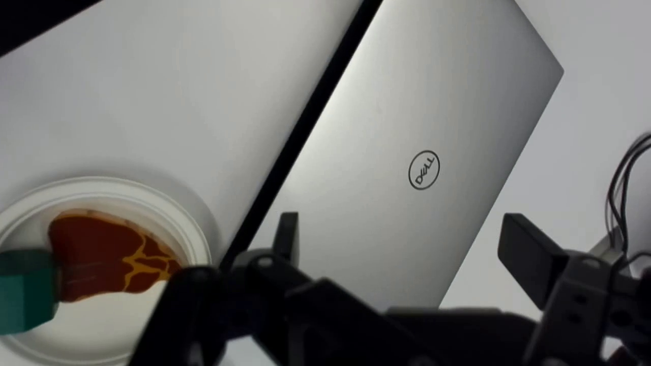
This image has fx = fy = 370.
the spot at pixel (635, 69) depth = 45.7 cm
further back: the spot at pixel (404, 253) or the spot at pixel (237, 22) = the spot at pixel (404, 253)
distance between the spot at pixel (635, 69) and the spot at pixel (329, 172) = 43.2 cm
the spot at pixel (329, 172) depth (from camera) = 28.8 cm
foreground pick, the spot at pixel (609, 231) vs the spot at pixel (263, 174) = the spot at pixel (263, 174)
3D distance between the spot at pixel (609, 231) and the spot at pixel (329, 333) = 57.3 cm
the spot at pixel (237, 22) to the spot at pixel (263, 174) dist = 11.6 cm
